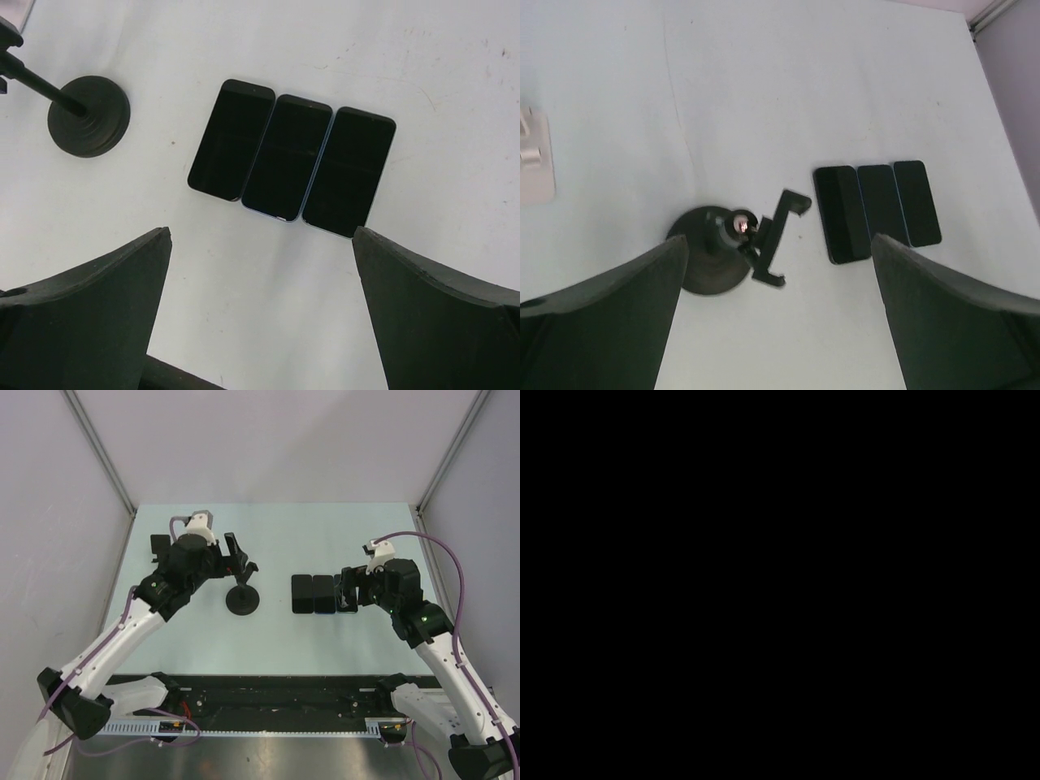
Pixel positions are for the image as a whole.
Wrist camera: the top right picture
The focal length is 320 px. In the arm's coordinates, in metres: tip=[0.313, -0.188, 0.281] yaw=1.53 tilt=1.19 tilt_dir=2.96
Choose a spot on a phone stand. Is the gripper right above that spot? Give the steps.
Phone stand: at (715, 260)
Spot straight below the gripper: (710, 269)
Offset right in the image ≈ 0.006 m
Offset up in the image ≈ 0.011 m
Image right, in the arm's axes = (cos(yaw), sin(yaw)) = (cos(1.53), sin(1.53)) = (0.041, 0.999)
Image up, in the arm's axes = (-sin(yaw), cos(yaw)) = (-0.999, 0.041)
Move = offset right × image right + offset up × image up = 0.006 × (0.041, 0.999) + 0.011 × (-0.999, 0.041) = (-0.011, 0.006) m
New position = tip + move = (0.313, -0.188) + (-0.011, 0.006) = (0.302, -0.182) m
Distance to move = √((-0.011)² + 0.006²) = 0.013 m
Lined up (within 0.02 m)? 0.013 < 0.02, so yes
